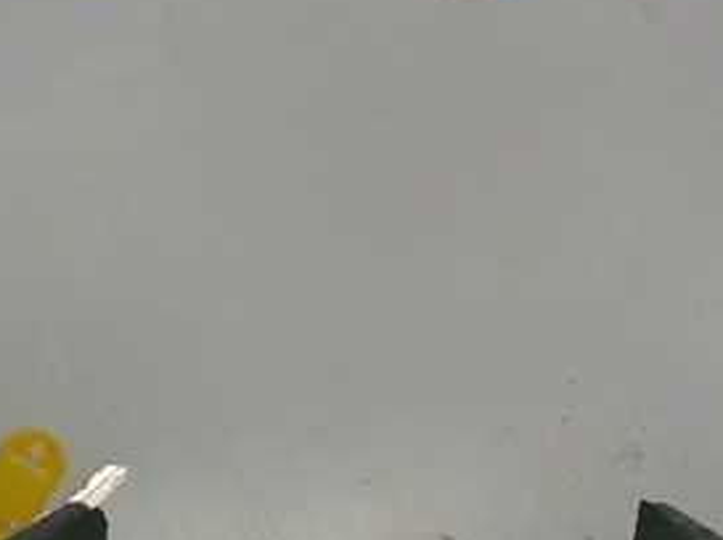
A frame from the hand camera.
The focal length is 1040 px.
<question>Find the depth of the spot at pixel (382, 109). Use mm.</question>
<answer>It's roughly 423 millimetres from the lens.</answer>
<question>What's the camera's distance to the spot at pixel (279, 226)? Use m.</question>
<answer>It's roughly 0.39 metres from the lens.</answer>
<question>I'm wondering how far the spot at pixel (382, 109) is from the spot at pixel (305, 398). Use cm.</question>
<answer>It's about 12 centimetres.</answer>
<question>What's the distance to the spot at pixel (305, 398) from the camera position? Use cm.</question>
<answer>About 37 centimetres from the camera.</answer>
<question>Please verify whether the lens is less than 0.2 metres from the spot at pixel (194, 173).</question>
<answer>no</answer>
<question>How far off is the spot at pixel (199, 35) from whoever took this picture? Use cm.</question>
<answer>The camera is 41 centimetres from the spot at pixel (199, 35).</answer>
